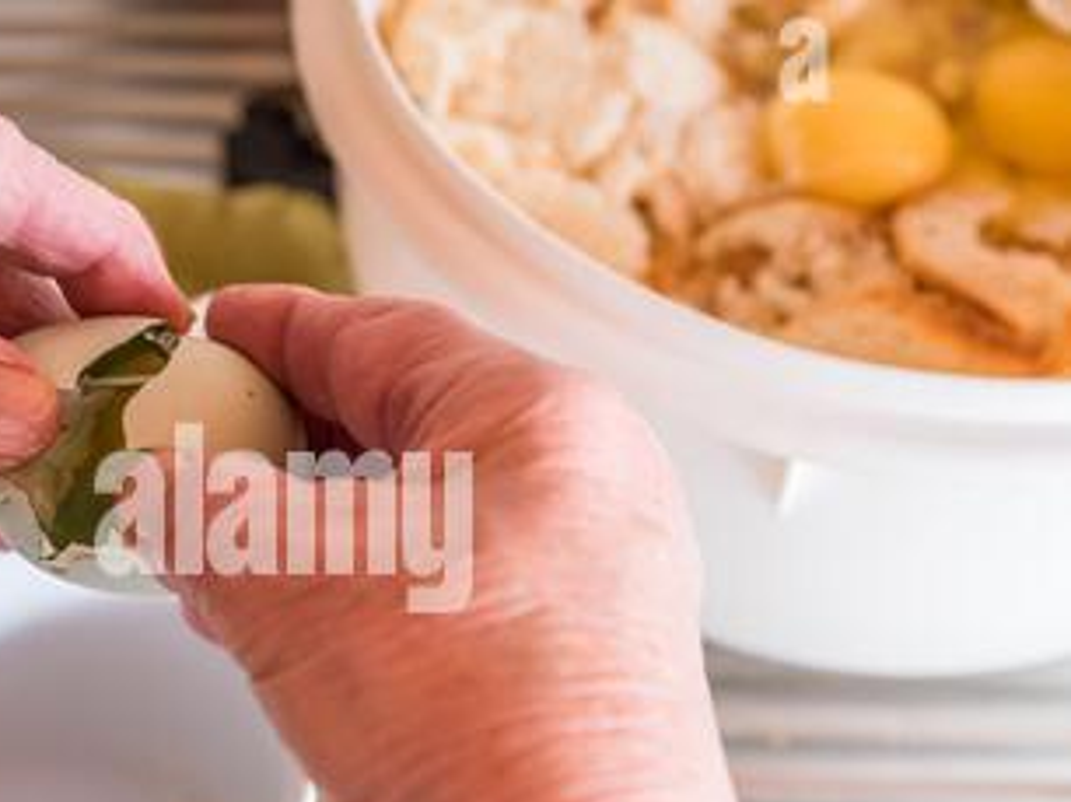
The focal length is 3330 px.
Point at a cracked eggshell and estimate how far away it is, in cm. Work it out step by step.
Pixel: (180, 390)
Endpoints: (22, 337), (302, 436)
Apparent size = sqrt((302 - 22)^2 + (436 - 337)^2) = 297 px
Actual size: about 4.7 cm
Depth = focal length * actual size / apparent size = 3330 * 4.7 / 297 = 52.7 cm
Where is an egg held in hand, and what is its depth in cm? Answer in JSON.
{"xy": [127, 418], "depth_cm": 51.7}
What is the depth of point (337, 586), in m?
0.469
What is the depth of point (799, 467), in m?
0.617
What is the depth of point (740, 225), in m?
0.682
